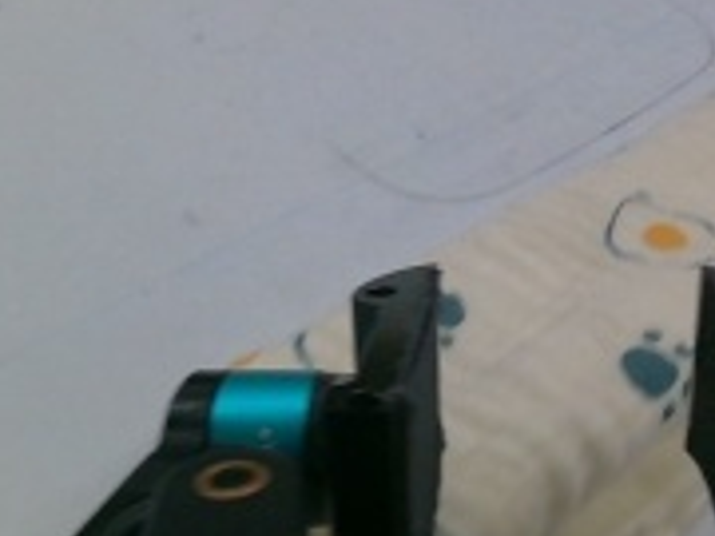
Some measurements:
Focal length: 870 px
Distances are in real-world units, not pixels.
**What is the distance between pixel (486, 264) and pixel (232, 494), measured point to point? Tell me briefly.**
That's roughly 11.6 cm.

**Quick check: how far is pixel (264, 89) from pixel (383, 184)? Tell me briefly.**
~4.7 cm

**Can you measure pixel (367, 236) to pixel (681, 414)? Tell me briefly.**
Roughly 8.6 cm.

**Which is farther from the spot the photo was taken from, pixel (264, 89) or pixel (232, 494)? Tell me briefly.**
Looks like pixel (264, 89).

